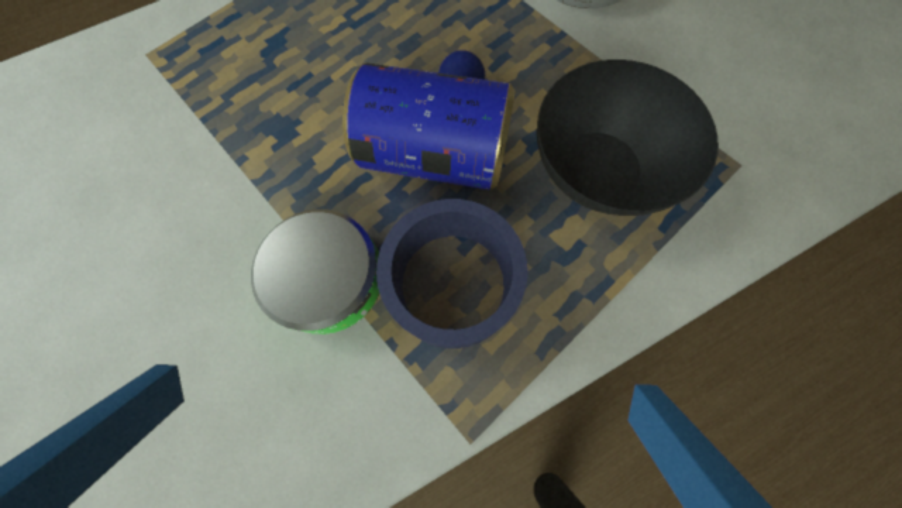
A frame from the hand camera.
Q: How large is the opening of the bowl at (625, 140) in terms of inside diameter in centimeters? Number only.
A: 12
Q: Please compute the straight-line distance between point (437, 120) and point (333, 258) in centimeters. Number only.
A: 11
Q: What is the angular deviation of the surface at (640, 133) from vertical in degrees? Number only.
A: 41
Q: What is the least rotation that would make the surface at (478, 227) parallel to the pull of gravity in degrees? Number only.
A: 0
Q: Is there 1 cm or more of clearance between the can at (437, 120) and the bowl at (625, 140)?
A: yes
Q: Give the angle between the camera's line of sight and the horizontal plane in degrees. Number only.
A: 73
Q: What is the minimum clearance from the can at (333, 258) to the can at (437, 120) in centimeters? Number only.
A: 4
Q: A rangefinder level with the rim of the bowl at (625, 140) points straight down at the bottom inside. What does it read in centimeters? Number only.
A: 5
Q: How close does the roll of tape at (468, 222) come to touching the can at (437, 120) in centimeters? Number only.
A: 2
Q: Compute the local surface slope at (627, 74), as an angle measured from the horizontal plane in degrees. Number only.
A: 74
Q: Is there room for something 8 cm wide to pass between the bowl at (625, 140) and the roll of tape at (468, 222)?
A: no
